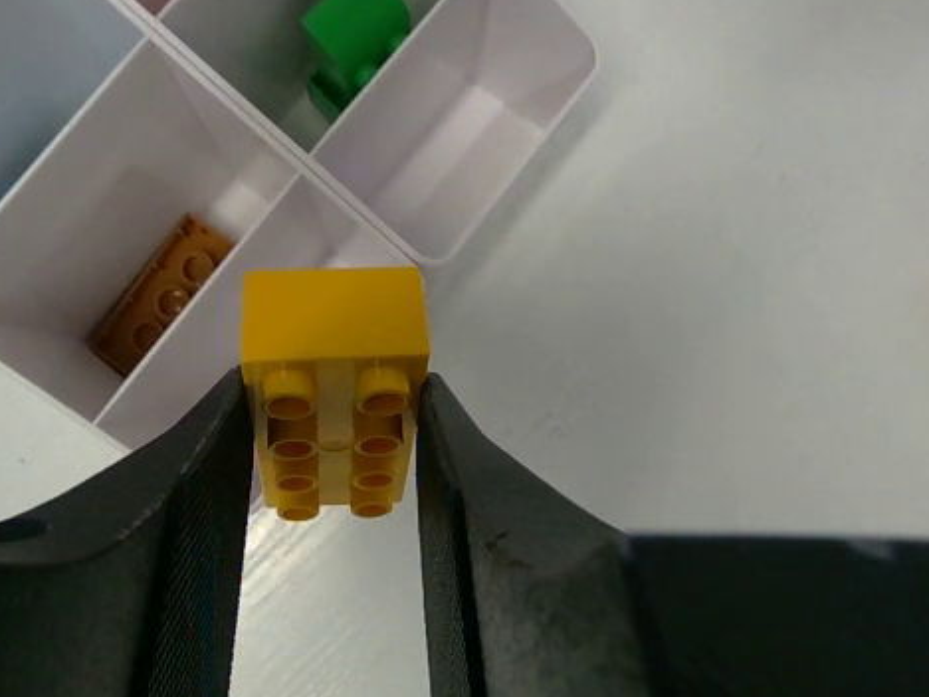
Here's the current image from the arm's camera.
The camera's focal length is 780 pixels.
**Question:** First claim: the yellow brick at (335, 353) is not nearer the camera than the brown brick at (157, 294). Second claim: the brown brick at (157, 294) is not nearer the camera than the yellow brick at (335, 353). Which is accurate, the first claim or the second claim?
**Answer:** the second claim

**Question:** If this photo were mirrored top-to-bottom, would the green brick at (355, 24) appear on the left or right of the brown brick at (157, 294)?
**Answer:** right

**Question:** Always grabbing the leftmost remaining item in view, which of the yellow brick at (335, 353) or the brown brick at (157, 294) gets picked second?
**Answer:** the yellow brick

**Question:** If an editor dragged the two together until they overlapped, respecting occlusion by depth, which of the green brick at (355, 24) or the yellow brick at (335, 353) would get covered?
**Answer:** the green brick

